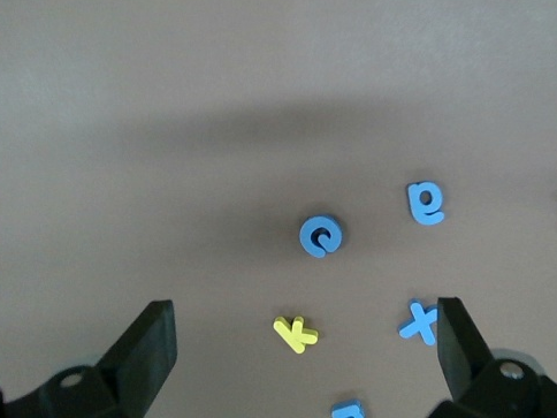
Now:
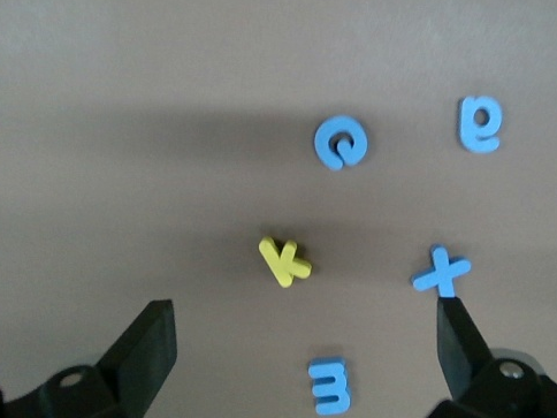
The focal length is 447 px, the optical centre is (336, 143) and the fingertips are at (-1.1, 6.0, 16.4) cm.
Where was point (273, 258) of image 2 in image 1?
[286, 333]
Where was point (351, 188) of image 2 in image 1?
[336, 267]
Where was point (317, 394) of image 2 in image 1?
out of view
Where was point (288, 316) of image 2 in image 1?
[306, 375]
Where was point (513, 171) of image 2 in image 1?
[460, 232]
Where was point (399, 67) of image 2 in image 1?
[355, 169]
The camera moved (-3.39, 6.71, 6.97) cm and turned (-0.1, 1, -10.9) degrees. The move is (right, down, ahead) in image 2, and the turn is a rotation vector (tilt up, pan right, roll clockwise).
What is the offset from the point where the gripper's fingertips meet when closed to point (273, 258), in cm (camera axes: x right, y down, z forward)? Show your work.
In image 1: (286, 333)
Lens distortion: small
With the camera's turn undone = (286, 333) rotated by (0.1, -1, 10.9) degrees = (243, 319)
Parallax in y = 319 - 258 = 61 px
Pixels from centre = 319 - 143 = 176 px
Depth = (focal length × move down - pixels from centre × move ahead) / parallax = (447 × 6.71 - 176 × 6.97) / 61 = (2999.37 - 1226.72) / 61 = 1772.65 / 61 = 29.1 cm
Right of the camera = (x - centre x) × depth / focal length = (273 - 336) × 29.1 / 447 = -4.1 cm
Down from the camera = (y - centre y) × depth / focal length = (258 - 143) × 29.1 / 447 = 7.5 cm
Offset = (right, down, depth) - fingertips = (-4.1, 7.5, 29.1) - (-1.1, 6.0, 16.4) = (-3.0, 1.5, 12.7) cm
If I closed now, would that point be between the fingertips? no
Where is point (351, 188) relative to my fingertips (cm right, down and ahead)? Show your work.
In image 1: (336, 267)
Lens distortion: small
With the camera's turn undone = (336, 267) rotated by (0.1, -1, 10.9) degrees = (305, 263)
Parallax in y = 263 - 188 = 75 px
Pixels from centre = 263 - 143 = 120 px
Depth = (focal length × move down - pixels from centre × move ahead) / parallax = (447 × 6.71 - 120 × 6.97) / 75 = (2999.37 - 836.4) / 75 = 2162.97 / 75 = 28.8 cm
Right of the camera = (x - centre x) × depth / focal length = (351 - 336) × 28.8 / 447 = 1.0 cm
Down from the camera = (y - centre y) × depth / focal length = (188 - 143) × 28.8 / 447 = 2.9 cm
Offset = (right, down, depth) - fingertips = (1.0, 2.9, 28.8) - (-1.1, 6.0, 16.4) = (2.1, -3.1, 12.4) cm
If I closed now, would that point be between the fingertips? no
